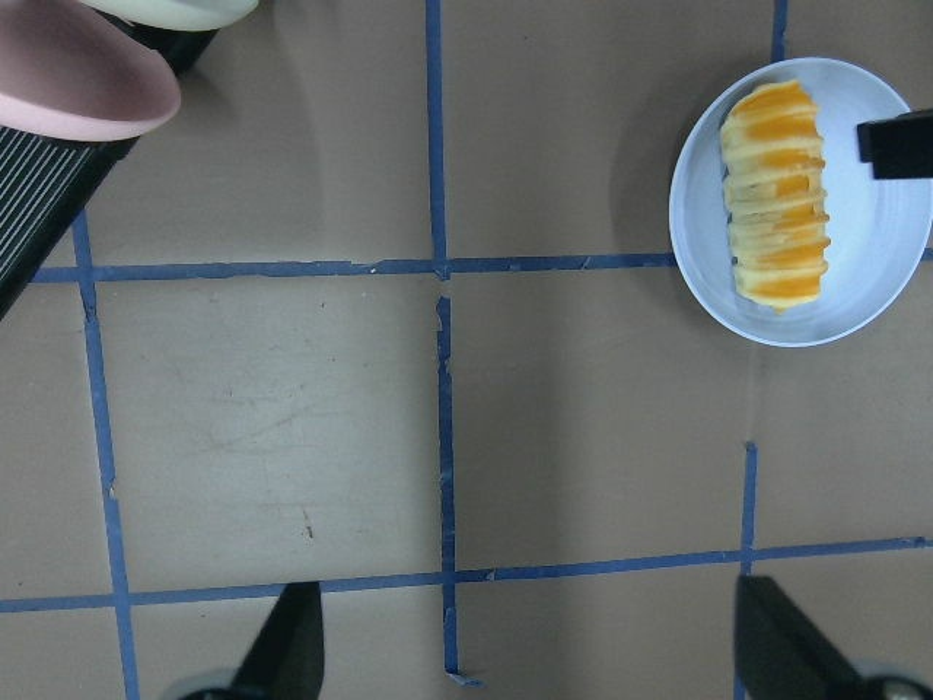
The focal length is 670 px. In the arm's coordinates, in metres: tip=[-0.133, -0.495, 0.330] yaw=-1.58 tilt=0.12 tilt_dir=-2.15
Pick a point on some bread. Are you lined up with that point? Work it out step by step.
Bread: at (773, 145)
Going straight down, the gripper lands at: (439, 352)
Error right in the image ≈ 0.221 m
Error up in the image ≈ 0.141 m
Image right, in the arm's axes = (cos(yaw), sin(yaw)) = (cos(-1.58), sin(-1.58)) = (-0.009, -1.000)
Image up, in the arm's axes = (-sin(yaw), cos(yaw)) = (1.000, -0.009)
Move = error right × image right + error up × image up = 0.221 × (-0.009, -1.000) + 0.141 × (1.000, -0.009) = (0.139, -0.222) m
Goal = tip + move = (-0.133, -0.495) + (0.139, -0.222) = (0.006, -0.717) m
Length of the move = √(0.139² + (-0.222)²) = 0.262 m
Lined up (within 0.02 m)? 0.262 ≥ 0.02, so no
